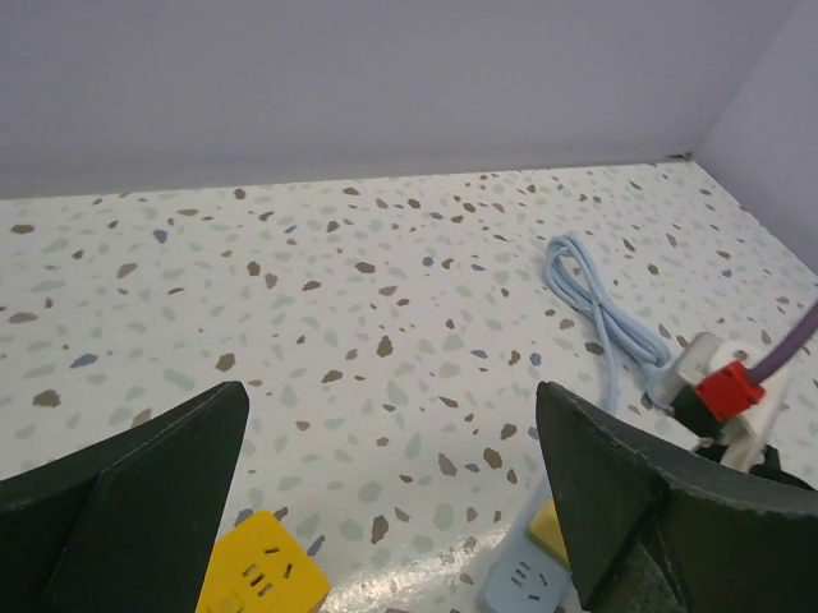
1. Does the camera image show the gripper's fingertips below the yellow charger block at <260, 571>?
No
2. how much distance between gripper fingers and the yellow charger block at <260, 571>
16.5 cm
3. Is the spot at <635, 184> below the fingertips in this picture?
No
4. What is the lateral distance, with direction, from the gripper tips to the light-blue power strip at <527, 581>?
Right by 8.2 cm
